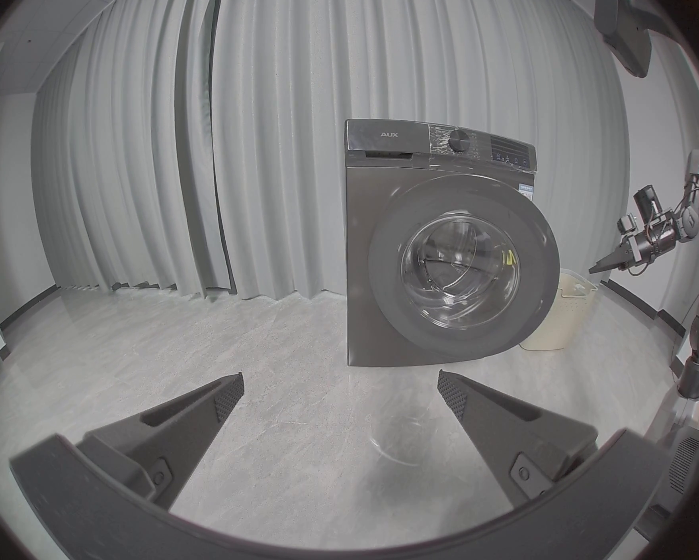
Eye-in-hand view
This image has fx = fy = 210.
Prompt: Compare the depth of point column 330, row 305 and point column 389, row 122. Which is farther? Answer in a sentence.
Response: Depth comparison of point column 330, row 305 and point column 389, row 122: the farther is point column 330, row 305.

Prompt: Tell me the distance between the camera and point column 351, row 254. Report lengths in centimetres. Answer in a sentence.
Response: The camera sees point column 351, row 254 at a depth of 59.1 cm.

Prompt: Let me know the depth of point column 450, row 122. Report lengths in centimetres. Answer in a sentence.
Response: The camera sees point column 450, row 122 at a depth of 83.5 cm.

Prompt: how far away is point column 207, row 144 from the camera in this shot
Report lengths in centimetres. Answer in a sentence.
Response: Along the camera's viewing axis, point column 207, row 144 is 83.7 cm out.

